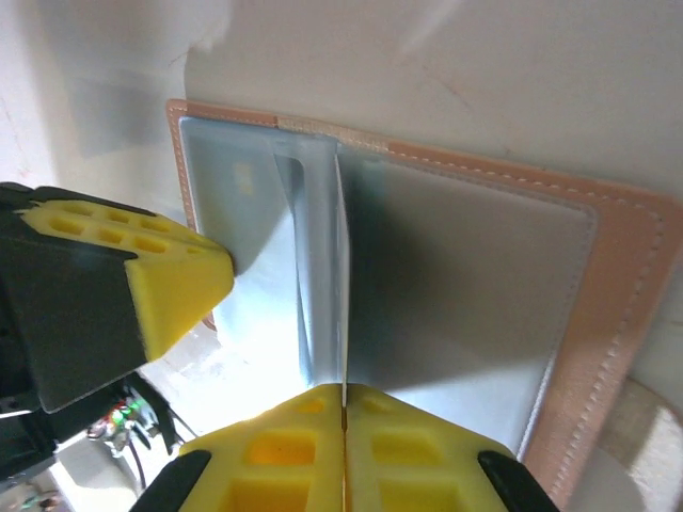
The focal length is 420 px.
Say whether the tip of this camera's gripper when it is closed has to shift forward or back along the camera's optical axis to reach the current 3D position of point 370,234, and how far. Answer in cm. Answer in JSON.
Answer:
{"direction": "forward", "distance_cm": 2.4}

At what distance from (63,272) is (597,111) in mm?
131

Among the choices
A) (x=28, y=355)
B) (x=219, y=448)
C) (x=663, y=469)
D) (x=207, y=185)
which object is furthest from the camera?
(x=207, y=185)

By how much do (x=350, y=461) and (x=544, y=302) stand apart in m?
0.057

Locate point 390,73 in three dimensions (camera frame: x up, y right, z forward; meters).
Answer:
(0.042, 0.012, 0.096)

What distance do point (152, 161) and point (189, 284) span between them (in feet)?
0.281

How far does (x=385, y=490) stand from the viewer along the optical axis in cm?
5.7

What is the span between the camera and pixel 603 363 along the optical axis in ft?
0.288

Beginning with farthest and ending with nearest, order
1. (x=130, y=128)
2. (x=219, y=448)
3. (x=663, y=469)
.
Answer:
(x=130, y=128)
(x=663, y=469)
(x=219, y=448)

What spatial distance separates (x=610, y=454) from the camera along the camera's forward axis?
0.310 feet

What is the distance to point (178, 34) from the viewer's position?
14.4cm

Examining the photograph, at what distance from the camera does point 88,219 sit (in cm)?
13.6

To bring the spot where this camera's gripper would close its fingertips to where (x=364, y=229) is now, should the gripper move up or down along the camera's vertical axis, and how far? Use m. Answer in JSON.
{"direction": "up", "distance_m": 0.041}

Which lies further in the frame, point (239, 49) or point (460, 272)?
point (239, 49)

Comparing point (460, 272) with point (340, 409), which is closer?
point (340, 409)

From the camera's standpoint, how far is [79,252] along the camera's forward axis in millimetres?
113

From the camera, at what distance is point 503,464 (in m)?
0.059

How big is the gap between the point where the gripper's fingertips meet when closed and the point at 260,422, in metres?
0.027

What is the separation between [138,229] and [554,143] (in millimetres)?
126

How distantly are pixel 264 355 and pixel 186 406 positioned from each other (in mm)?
171

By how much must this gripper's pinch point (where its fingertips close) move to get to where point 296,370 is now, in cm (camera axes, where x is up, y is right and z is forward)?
(-0.9, -1.7, 6.2)

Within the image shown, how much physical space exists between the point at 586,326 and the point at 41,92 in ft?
1.028

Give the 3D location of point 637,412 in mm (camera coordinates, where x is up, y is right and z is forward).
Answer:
(-33, 62, 87)

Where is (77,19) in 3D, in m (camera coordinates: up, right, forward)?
(0.108, -0.119, 0.189)

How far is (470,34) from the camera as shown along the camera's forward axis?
8.2 cm

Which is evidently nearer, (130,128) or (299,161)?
(299,161)

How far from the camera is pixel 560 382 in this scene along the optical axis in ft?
0.315
